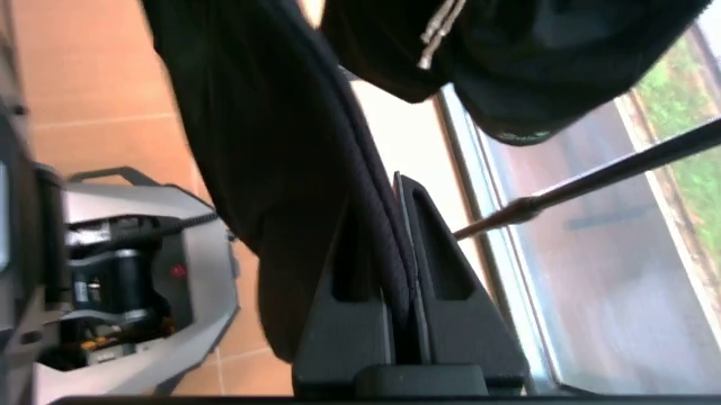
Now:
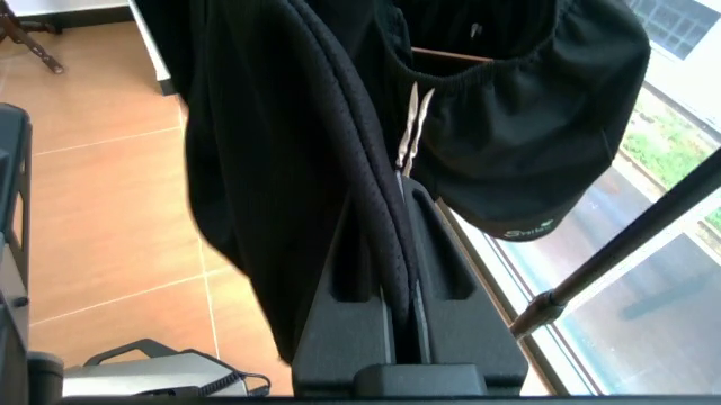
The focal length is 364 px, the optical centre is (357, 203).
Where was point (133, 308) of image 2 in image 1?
[111, 134]
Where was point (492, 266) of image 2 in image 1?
[470, 160]
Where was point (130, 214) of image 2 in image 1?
[103, 29]
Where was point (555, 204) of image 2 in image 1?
[558, 117]
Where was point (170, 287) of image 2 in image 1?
[150, 119]
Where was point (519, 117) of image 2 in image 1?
[565, 18]
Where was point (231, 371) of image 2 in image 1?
[211, 211]
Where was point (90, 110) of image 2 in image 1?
out of view
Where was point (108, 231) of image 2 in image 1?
[78, 44]
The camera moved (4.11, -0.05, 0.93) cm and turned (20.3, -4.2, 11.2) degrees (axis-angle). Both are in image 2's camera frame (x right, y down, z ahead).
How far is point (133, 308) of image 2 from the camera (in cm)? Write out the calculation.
Match in image 1: (111, 134)
Lens distortion: small
With the camera's turn undone = (111, 134) rotated by (-20.3, 4.2, -11.2) degrees = (148, 309)
Disparity in x = 148 − 133 = 15 px
Pixels from centre = 148 − 357 = -209 px
Depth = (focal length × move right − pixels from centre × move ahead) / disparity = (364 × 4.11 − (-209) × 0.93) / 15 = (1496.04 − (-194.37)) / 15 = 1690.41 / 15 = 112.7 cm
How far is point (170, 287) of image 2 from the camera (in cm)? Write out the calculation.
Match in image 1: (150, 119)
Lens distortion: small
With the camera's turn undone = (150, 119) rotated by (-20.3, 4.2, -11.2) degrees = (184, 287)
Disparity in x = 184 − 170 = 14 px
Pixels from centre = 184 − 357 = -173 px
Depth = (focal length × move right − pixels from centre × move ahead) / disparity = (364 × 4.11 − (-173) × 0.93) / 14 = (1496.04 − (-160.89)) / 14 = 1656.93 / 14 = 118.4 cm
